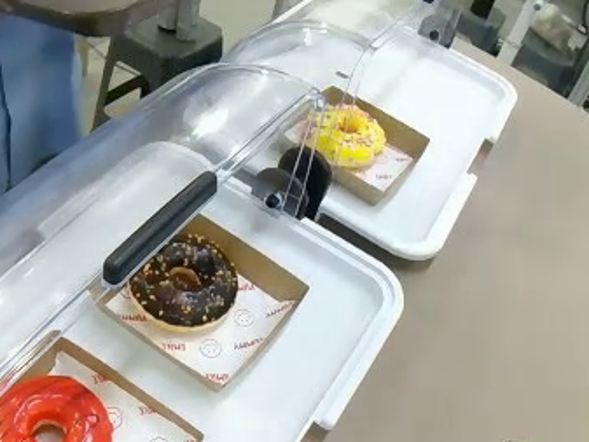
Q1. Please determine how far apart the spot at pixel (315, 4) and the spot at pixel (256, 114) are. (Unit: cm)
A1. 24.4

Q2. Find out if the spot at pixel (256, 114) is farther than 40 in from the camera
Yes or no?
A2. no

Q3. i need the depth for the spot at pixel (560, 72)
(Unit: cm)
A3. 247.9

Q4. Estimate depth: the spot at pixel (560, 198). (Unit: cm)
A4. 79.4

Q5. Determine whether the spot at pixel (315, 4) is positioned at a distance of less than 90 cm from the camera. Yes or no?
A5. yes

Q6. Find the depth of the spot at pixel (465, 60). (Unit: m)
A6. 0.937

